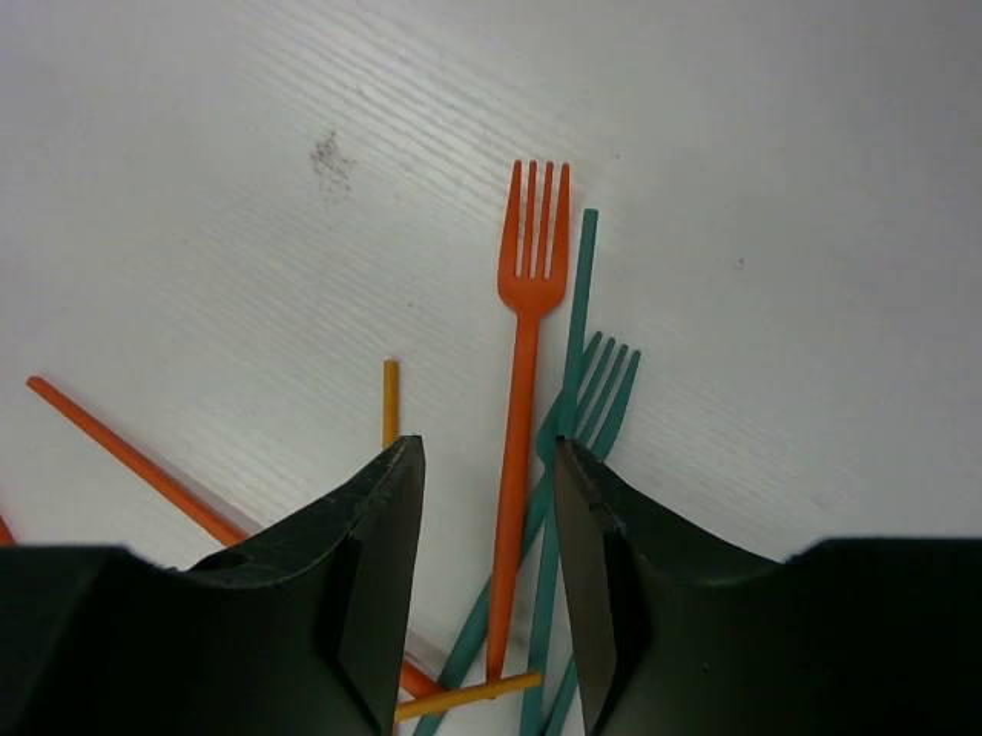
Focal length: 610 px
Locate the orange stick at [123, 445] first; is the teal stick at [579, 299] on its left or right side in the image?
Right.
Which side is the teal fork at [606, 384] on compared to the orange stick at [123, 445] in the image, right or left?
Right.
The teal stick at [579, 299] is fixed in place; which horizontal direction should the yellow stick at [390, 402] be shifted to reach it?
Right.
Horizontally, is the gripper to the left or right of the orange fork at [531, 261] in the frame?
Left.
